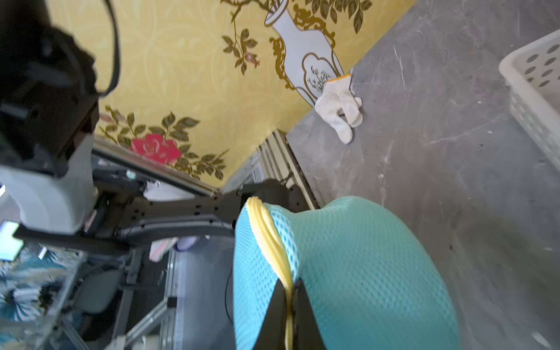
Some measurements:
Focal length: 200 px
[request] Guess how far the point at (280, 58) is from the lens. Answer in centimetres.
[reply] The camera is 48.8 cm from the point at (280, 58).
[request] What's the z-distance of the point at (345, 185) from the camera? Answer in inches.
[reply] That's 15.0 in.
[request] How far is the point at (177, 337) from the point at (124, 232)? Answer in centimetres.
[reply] They're about 40.6 cm apart.
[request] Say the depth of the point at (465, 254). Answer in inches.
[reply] Roughly 9.4 in.
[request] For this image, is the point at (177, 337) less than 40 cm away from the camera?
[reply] no
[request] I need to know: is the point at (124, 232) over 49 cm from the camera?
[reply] no
